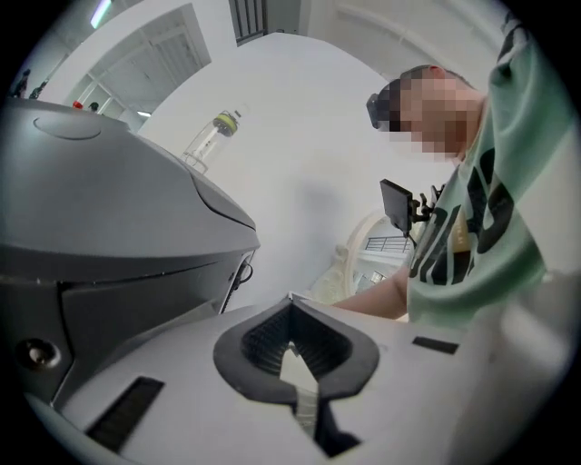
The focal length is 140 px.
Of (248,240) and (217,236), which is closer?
(217,236)

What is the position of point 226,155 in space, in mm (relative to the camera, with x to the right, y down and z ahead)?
(-380, -452, 705)

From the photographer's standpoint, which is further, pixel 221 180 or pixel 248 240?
pixel 221 180

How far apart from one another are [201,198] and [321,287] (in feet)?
2.13

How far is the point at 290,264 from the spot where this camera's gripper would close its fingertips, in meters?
0.56

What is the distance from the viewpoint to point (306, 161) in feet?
2.33

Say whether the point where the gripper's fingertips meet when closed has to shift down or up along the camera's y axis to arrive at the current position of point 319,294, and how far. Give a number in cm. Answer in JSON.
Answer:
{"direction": "down", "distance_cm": 25.6}

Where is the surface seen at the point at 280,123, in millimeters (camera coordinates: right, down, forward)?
(-62, -684, 731)

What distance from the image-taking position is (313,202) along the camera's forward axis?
692 mm

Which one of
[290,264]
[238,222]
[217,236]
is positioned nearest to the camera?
[217,236]

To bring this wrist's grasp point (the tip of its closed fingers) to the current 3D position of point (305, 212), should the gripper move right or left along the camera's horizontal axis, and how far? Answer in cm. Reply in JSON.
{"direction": "right", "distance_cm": 6.7}

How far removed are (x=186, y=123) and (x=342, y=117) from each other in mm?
1071

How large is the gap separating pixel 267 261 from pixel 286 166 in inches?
20.20

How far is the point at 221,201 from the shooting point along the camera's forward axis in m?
0.15

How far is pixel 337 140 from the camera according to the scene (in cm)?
72.9

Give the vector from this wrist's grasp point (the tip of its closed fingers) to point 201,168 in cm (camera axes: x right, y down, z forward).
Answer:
(-20.5, -19.3, 14.3)

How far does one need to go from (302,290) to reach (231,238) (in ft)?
1.95

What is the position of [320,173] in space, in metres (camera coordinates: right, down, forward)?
(0.165, -0.325, 0.706)

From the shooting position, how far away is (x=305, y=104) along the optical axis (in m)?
0.76

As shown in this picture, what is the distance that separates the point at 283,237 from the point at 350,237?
13.80 inches

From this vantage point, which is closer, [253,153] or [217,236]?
[217,236]

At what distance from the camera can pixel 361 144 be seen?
0.73 metres

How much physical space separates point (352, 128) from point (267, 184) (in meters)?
0.70

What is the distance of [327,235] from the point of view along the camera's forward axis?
26.78 inches

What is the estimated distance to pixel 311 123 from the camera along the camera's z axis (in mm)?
737

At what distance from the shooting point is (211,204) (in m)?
0.13

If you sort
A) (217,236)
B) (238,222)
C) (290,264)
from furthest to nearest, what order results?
(290,264)
(238,222)
(217,236)
